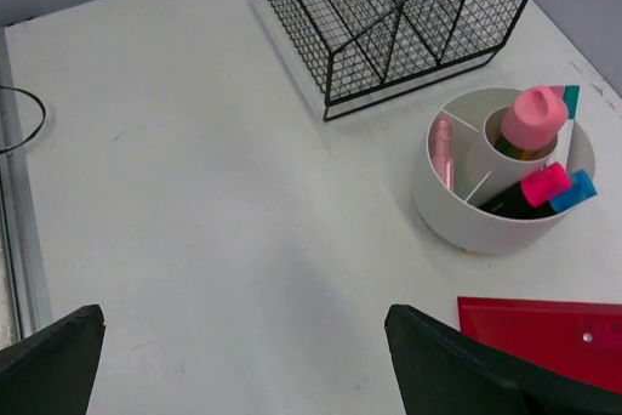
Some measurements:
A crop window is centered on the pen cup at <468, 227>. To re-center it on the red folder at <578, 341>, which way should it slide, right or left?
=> right
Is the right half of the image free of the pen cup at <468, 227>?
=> no
